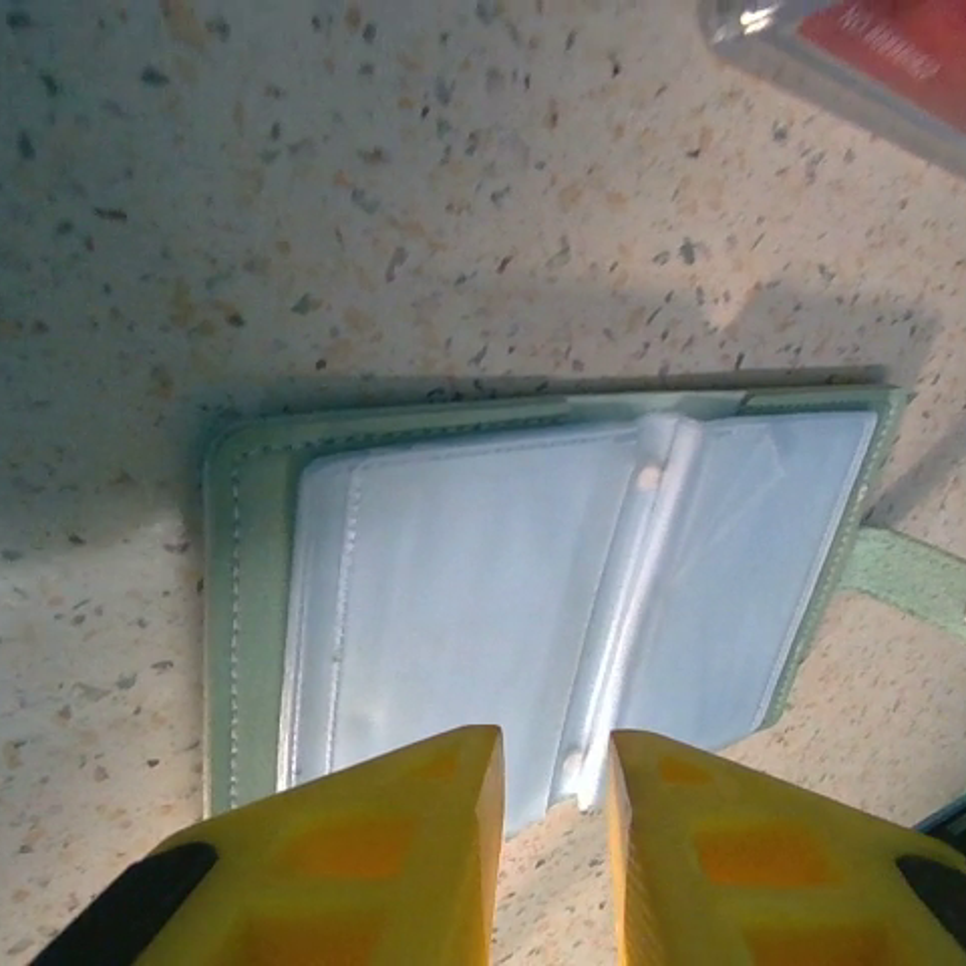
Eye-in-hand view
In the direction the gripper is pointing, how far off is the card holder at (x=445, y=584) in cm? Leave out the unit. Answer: 3.7
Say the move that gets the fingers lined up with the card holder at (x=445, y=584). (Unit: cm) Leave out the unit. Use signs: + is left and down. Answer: [1.8, -0.1]
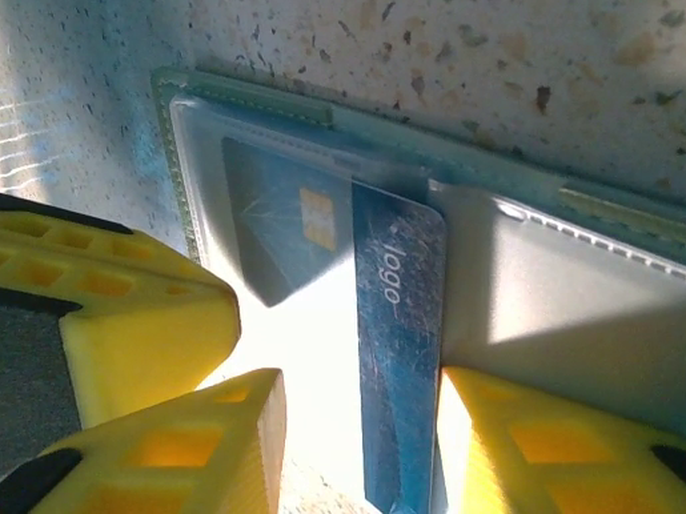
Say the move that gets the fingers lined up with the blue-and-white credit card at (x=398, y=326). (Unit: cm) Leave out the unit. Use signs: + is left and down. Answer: [-0.7, -1.2]
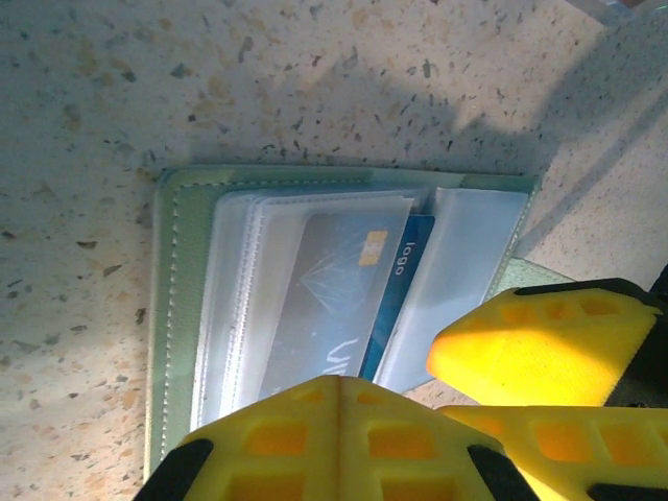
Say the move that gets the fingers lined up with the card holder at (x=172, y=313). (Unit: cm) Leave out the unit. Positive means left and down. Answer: [3.8, -1.8]
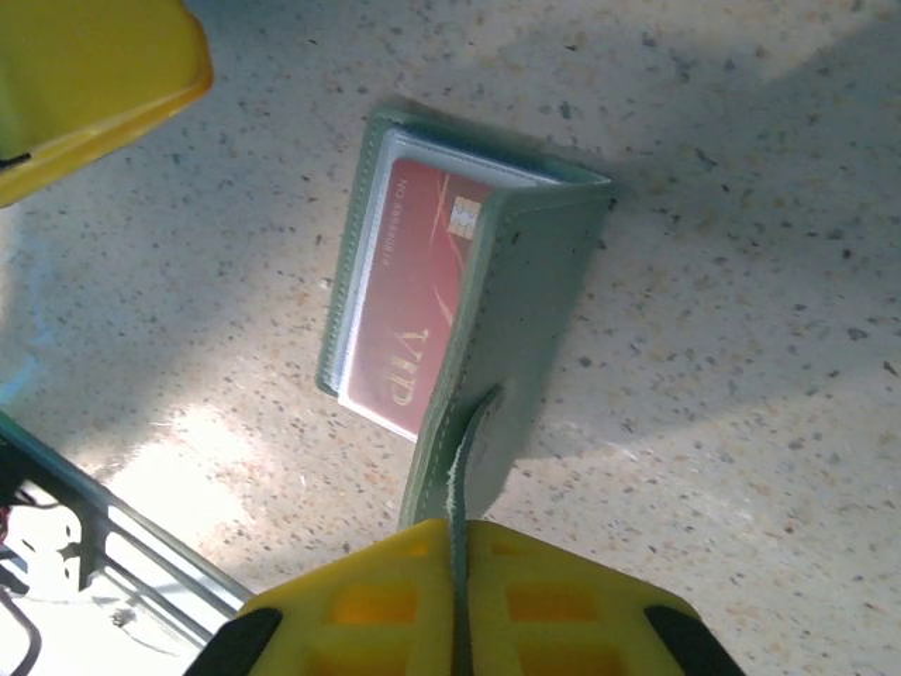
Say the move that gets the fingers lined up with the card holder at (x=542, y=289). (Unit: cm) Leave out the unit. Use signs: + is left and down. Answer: [-2.0, -2.4]
